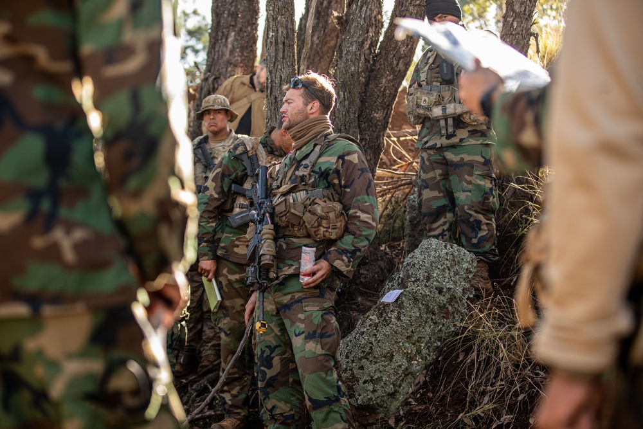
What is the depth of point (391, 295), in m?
5.008
